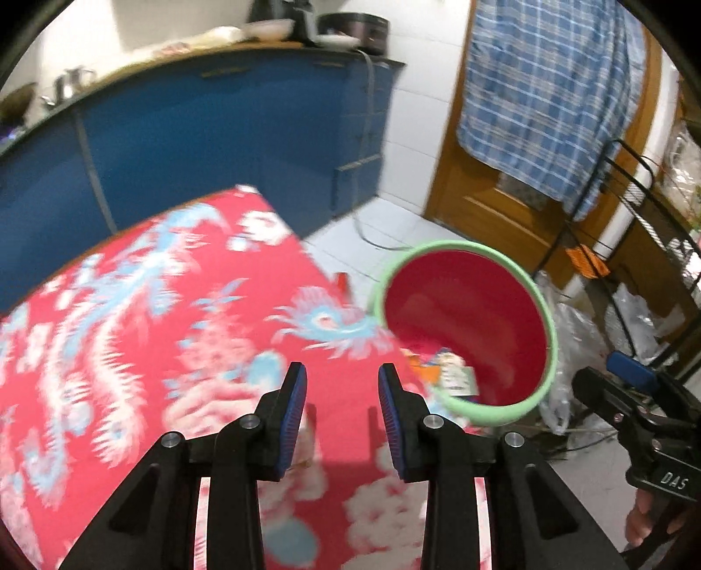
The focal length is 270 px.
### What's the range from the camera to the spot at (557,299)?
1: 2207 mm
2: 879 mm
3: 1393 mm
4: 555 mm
4

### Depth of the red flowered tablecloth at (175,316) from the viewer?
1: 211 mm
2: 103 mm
1

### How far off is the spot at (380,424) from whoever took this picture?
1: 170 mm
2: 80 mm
1

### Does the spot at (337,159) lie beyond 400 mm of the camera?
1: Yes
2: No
1

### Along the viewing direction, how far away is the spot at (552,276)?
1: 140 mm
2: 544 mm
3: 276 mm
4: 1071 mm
4

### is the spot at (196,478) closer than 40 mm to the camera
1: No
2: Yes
1

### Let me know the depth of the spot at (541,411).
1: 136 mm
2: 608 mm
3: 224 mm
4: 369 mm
4

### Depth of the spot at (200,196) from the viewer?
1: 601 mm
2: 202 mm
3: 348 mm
1

